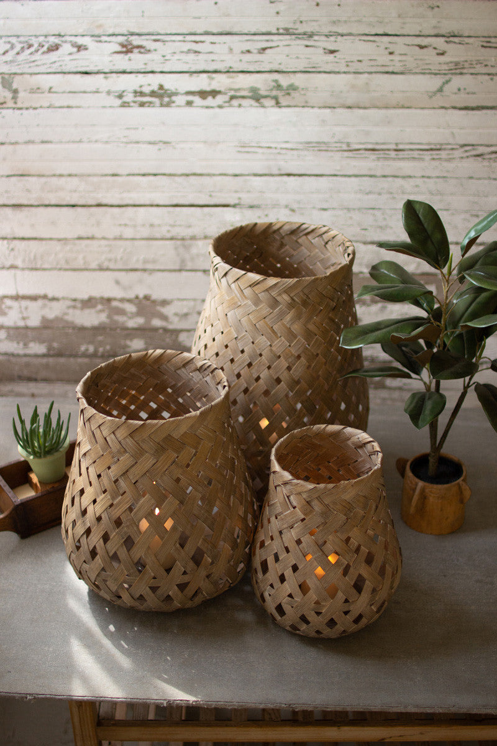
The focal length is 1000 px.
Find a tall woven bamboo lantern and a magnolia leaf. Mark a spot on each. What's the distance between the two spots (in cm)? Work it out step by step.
Tall woven bamboo lantern: at (281, 332), depth: about 163.8 cm
Magnolia leaf: at (378, 331), depth: about 162.1 cm
Difference across the image: about 15.8 cm
Depth difference = 163.8 - 162.1 = 1.7 cm
Total distance = sqrt(difference across the image^2 + depth difference^2) = sqrt(15.8^2 + 1.7^2) = 15.9 cm
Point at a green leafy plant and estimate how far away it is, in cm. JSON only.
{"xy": [41, 433], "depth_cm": 179.2}
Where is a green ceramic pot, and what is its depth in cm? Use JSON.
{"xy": [48, 463], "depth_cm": 177.4}
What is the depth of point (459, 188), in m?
2.17
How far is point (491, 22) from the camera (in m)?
2.04
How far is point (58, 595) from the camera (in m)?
1.65
